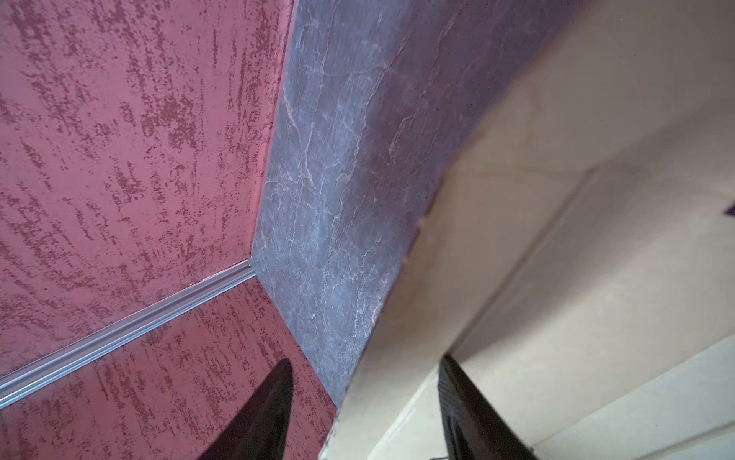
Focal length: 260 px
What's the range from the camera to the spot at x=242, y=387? roughly 0.553 m
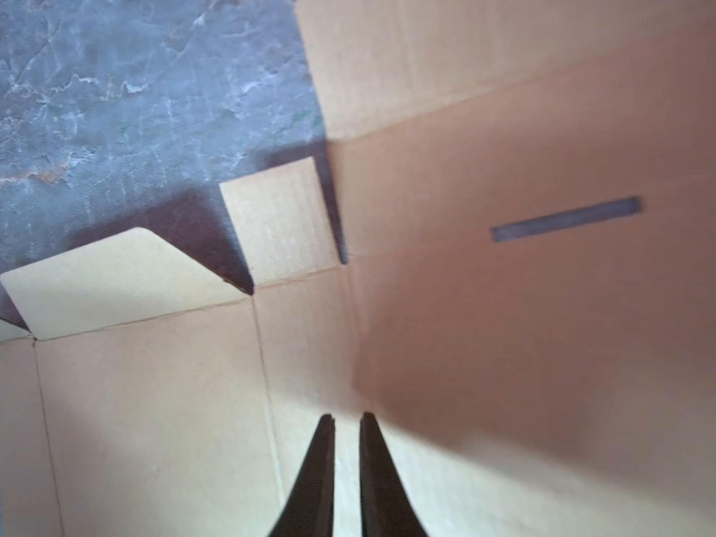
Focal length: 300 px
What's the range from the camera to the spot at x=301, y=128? roughly 0.115 m
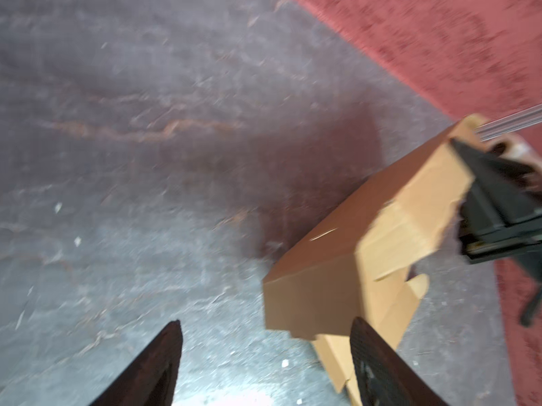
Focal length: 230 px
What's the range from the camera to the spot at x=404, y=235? roughly 0.143 m
